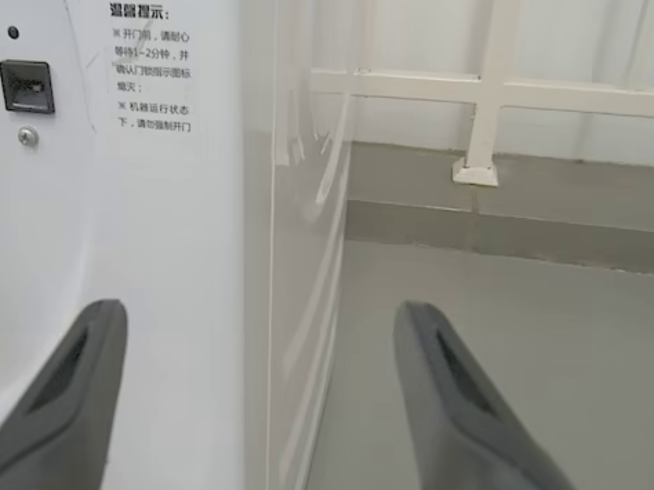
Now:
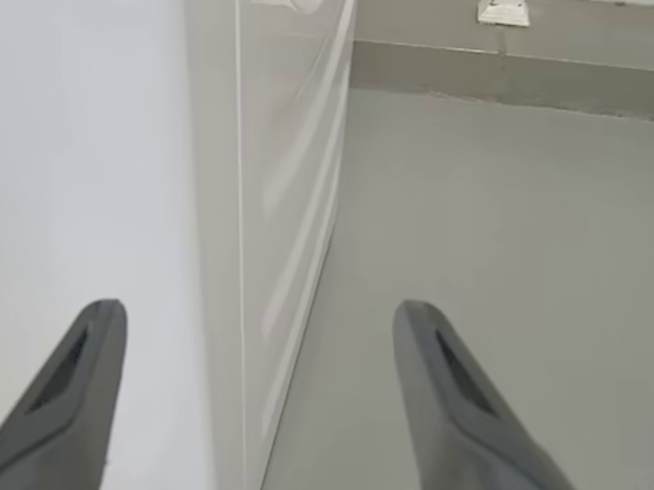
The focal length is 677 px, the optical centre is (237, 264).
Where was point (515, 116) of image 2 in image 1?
[491, 266]
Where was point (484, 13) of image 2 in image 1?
[458, 174]
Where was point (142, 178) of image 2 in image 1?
[206, 374]
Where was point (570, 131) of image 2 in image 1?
[541, 280]
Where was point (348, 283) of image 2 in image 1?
[348, 423]
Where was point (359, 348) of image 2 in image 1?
[360, 485]
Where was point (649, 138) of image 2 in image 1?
[611, 286]
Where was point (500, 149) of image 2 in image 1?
[478, 297]
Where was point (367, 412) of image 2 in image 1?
out of view
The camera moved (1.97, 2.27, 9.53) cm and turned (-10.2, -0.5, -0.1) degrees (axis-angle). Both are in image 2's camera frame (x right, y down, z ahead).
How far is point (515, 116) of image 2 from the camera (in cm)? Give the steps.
In image 1: (491, 266)
Lens distortion: small
Without the rotation = (491, 266) rotated by (10.2, 0.5, 0.1) degrees = (502, 145)
Disparity in y = 145 − 116 = 29 px
Pixels from centre = 145 − 264 = -119 px
Depth = (focal length × move down − pixels from centre × move ahead) / disparity = (677 × 2.27 − (-119) × 9.53) / 29 = (1536.79 − (-1134.07)) / 29 = 2670.86 / 29 = 92.1 cm
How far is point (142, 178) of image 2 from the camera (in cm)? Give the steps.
In image 1: (206, 374)
Lens distortion: small
Without the rotation = (206, 374) rotated by (10.2, 0.5, 0.1) degrees = (212, 252)
Disparity in y = 252 − 178 = 74 px
Pixels from centre = 252 − 264 = -12 px
Depth = (focal length × move down − pixels from centre × move ahead) / disparity = (677 × 2.27 − (-12) × 9.53) / 74 = (1536.79 − (-114.36)) / 74 = 1651.15 / 74 = 22.3 cm
